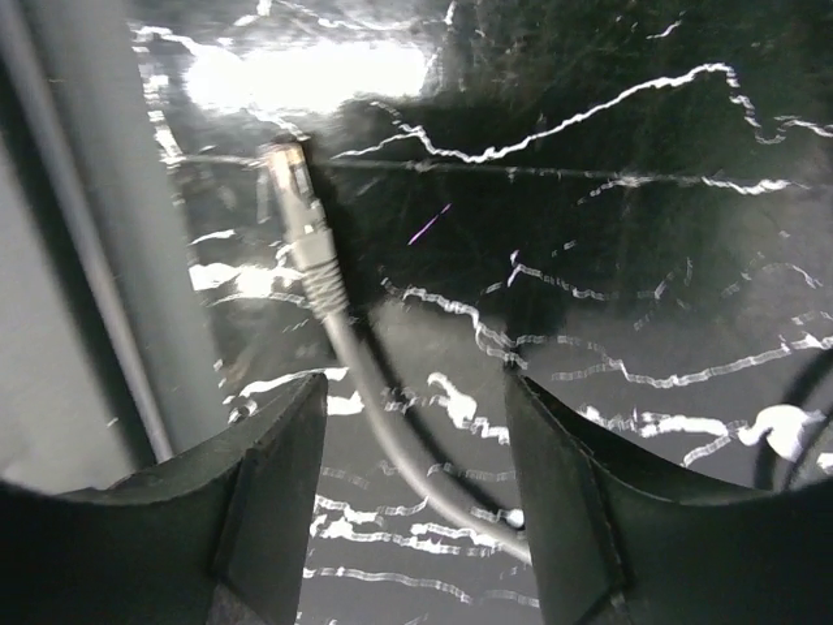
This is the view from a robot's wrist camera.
If someone wants to set a spoon beside the grey rail at (x=91, y=261) on the side opposite the gripper, which side, left or right, in the camera's view should they use?
Answer: Left.
If the wrist camera were aimed at the plug at (x=288, y=195), which way should it pan to aim at the grey rail at (x=91, y=261), left or right?
Answer: Left.
